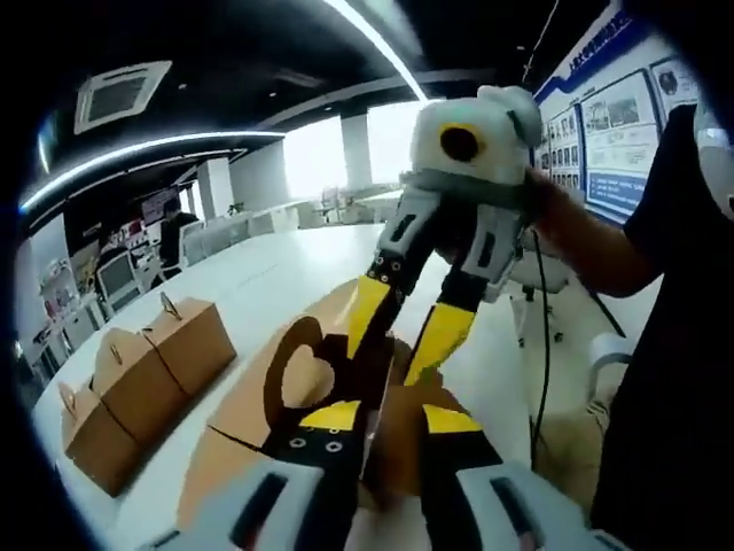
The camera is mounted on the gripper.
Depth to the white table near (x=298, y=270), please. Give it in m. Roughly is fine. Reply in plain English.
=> Along the camera's viewing axis, the white table near (x=298, y=270) is 0.56 m out.
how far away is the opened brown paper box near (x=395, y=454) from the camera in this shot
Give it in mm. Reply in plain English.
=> The opened brown paper box near (x=395, y=454) lies at roughly 89 mm from the camera.
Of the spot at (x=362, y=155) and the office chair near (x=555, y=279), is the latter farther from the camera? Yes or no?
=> No
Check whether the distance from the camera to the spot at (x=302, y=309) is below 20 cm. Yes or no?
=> No
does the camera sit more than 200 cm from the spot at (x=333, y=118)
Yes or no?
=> Yes
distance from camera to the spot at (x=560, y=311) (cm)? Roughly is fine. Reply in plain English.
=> In this image, the depth of the spot at (x=560, y=311) is roughly 148 cm.
